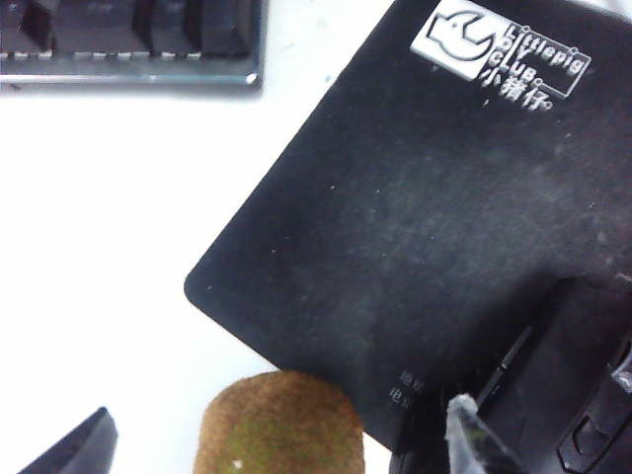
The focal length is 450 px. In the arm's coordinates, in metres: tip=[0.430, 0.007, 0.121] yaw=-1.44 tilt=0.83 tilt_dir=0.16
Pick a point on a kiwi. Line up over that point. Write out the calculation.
Kiwi: at (278, 424)
Spot straight below the gripper: (299, 395)
Gap right in the image ≈ -0.006 m
Gap up in the image ≈ -0.007 m
Image right, in the arm's axes = (cos(yaw), sin(yaw)) = (cos(-1.44), sin(-1.44)) = (0.130, -0.991)
Image up, in the arm's axes = (-sin(yaw), cos(yaw)) = (0.991, 0.130)
Move = gap right * image right + gap up * image up = -0.006 * (0.130, -0.991) + (-0.007) * (0.991, 0.130) = (-0.008, 0.005) m
Target = tip + move = (0.430, 0.007) + (-0.008, 0.005) = (0.422, 0.012) m
Length of the move = sqrt((-0.008)^2 + 0.005^2) = 0.009 m
Already lined up (within 0.02 m)? 0.009 < 0.02, so yes
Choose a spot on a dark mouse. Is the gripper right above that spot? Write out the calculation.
Dark mouse: at (564, 395)
Spot straight below the gripper: (299, 395)
Gap right in the image ≈ 0.084 m
Gap up in the image ≈ 0.002 m
Image right, in the arm's axes = (cos(yaw), sin(yaw)) = (cos(-1.44), sin(-1.44)) = (0.130, -0.991)
Image up, in the arm's axes = (-sin(yaw), cos(yaw)) = (0.991, 0.130)
Move = gap right * image right + gap up * image up = 0.084 * (0.130, -0.991) + 0.002 * (0.991, 0.130) = (0.013, -0.083) m
Target = tip + move = (0.430, 0.007) + (0.013, -0.083) = (0.443, -0.076) m
Length of the move = sqrt(0.013^2 + (-0.083)^2) = 0.084 m
Lined up (within 0.02 m)? 0.084 >= 0.02, so no
